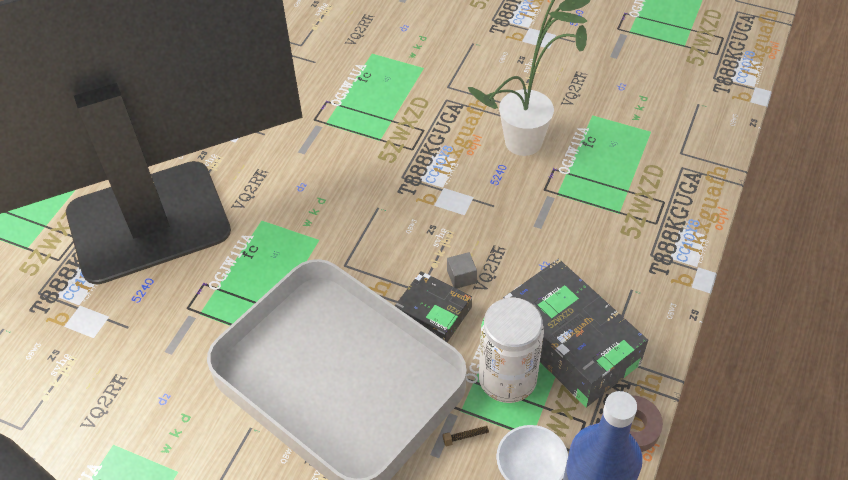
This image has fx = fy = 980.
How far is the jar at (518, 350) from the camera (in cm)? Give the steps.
Real size ≈ 7.4 cm
Endpoints: (480, 348), (540, 352)
Size in pixels = √((540 − 480)² + (352 − 348)²) = 60 px
Distance = focal length × real size / size in pixels = 980 × 7.4 / 60 = 120.9 cm
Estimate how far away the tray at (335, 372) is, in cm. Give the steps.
Real size ≈ 23.5 cm
Endpoints: (281, 439), (391, 305)
Size in pixels = √((391 − 281)² + (439 − 305)²) = 173 px
Distance = focal length × real size / size in pixels = 980 × 23.5 / 173 = 133.1 cm
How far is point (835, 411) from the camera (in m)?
2.050
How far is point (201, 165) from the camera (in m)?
1.521
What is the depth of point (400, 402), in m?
1.276
